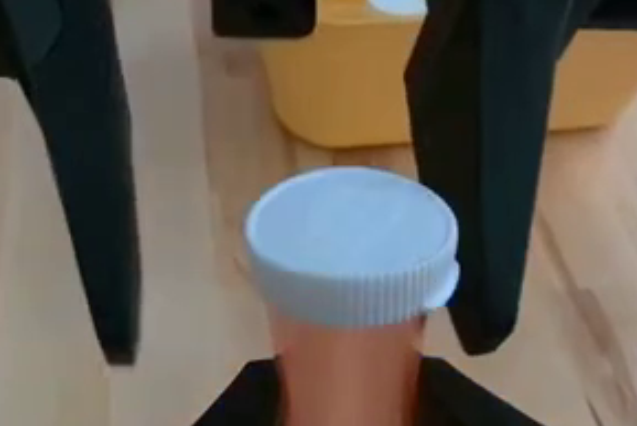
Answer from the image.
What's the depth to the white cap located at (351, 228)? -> Approx. 85mm
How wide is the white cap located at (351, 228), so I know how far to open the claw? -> Approx. 23mm
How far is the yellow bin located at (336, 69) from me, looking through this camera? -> Approx. 291mm
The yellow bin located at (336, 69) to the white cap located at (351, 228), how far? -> Approx. 219mm
